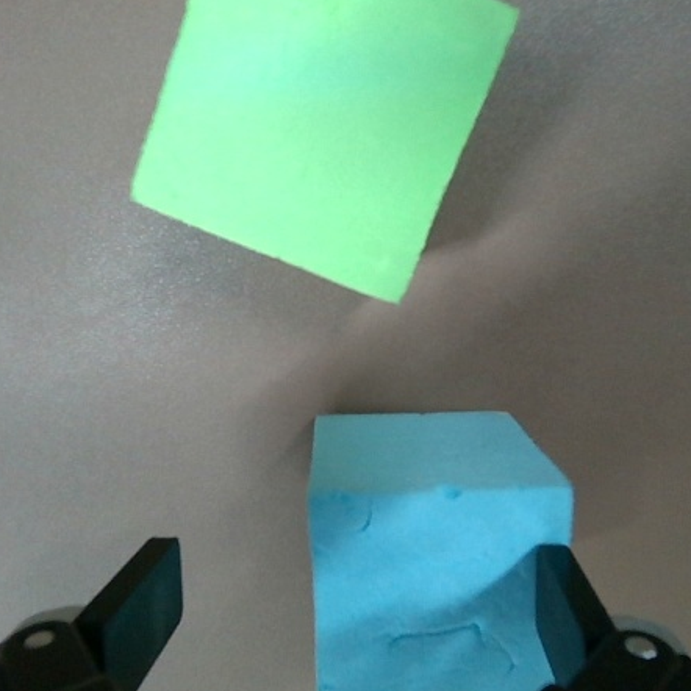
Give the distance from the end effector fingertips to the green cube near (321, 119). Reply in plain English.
Straight-line range from the fingertips to the green cube near (321, 119): 0.116 meters.

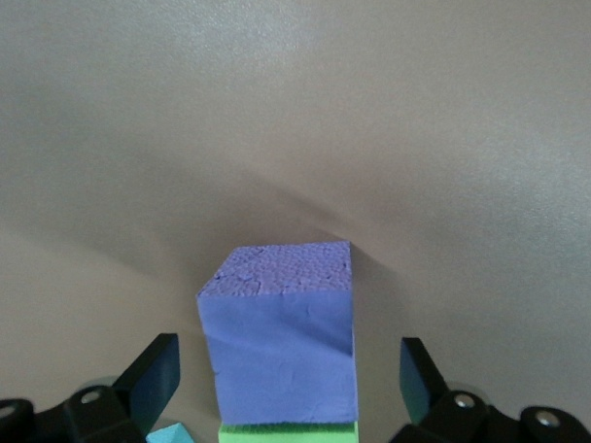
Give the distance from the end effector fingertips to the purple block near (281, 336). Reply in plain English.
Straight-line range from the fingertips to the purple block near (281, 336): 0.021 meters.

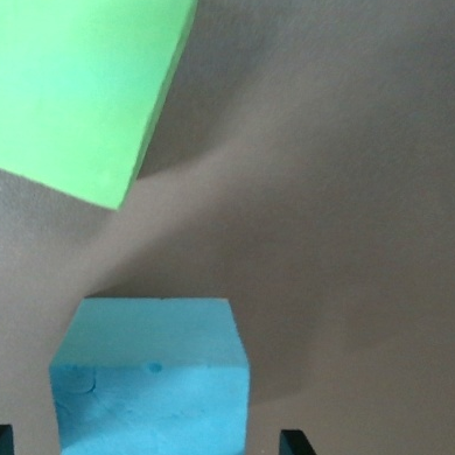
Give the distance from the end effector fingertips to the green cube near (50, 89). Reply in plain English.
Straight-line range from the fingertips to the green cube near (50, 89): 0.124 meters.

